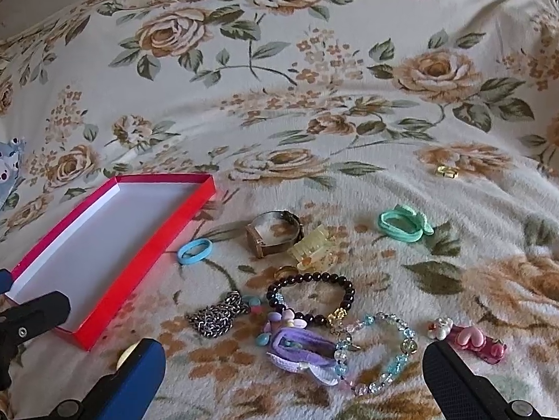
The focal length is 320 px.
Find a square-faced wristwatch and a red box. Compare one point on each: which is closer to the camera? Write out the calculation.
Square-faced wristwatch: at (258, 245), depth ≈ 31.2 cm
Red box: at (95, 256), depth ≈ 35.9 cm
Compare the depths: 31.2 < 35.9
Closer to the camera: square-faced wristwatch
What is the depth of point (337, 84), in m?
0.585
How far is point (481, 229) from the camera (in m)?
0.281
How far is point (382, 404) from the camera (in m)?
0.170
